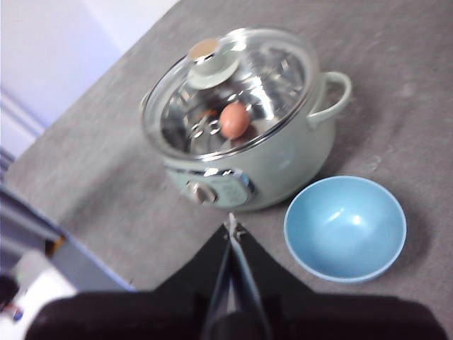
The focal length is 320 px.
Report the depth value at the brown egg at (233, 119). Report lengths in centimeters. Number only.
45
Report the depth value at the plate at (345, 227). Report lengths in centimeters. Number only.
38
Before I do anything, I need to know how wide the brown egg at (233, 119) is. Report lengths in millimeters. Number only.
44
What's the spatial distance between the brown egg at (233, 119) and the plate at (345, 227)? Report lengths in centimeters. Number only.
20
